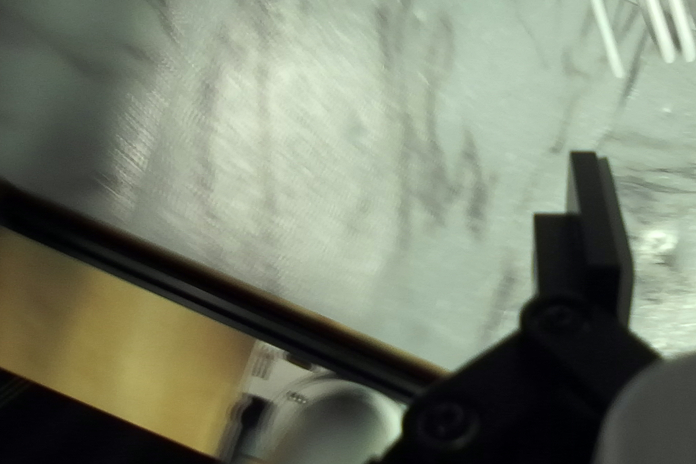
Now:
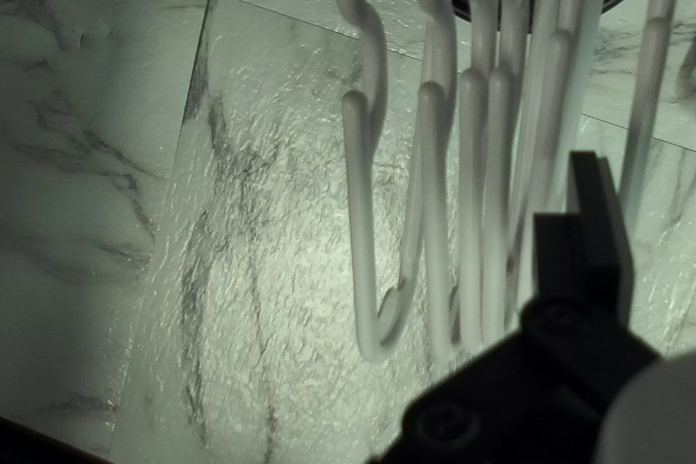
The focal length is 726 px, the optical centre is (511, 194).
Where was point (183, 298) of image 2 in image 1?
[197, 96]
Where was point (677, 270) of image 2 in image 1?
[606, 95]
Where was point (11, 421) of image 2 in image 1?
[37, 196]
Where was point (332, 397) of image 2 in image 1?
[322, 184]
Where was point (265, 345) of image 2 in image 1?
[268, 139]
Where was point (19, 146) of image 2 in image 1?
out of view
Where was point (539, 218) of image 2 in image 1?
on the gripper
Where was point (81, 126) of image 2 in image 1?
out of view
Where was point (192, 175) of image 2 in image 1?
out of view
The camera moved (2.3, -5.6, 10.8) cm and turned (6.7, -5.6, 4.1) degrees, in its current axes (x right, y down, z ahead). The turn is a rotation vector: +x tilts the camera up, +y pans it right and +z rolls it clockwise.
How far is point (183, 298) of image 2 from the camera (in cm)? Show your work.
In image 1: (197, 96)
Lens distortion: small
Without the rotation = (197, 96) rotated by (-6.7, 5.6, -4.1) degrees = (277, 203)
Parallax in y = 203 − 298 = -95 px
Pixels from centre = 203 − 194 = 9 px
Depth = (focal length × move down − pixels from centre × move ahead) / parallax = (726 × (-5.6) − 9 × 10.8) / (-95) = (-4065.6 − 97.2) / (-95) = -4162.8 / (-95) = 43.8 cm
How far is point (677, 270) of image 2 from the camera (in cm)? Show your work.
In image 1: (606, 95)
Lens distortion: small
Without the rotation = (606, 95) rotated by (-6.7, 5.6, -4.1) degrees = (674, 170)
Parallax in y = 170 − 270 = -100 px
Pixels from centre = 170 − 194 = -24 px
Depth = (focal length × move down − pixels from centre × move ahead) / parallax = (726 × (-5.6) − (-24) × 10.8) / (-100) = (-4065.6 − (-259.2)) / (-100) = -3806.4 / (-100) = 38.1 cm
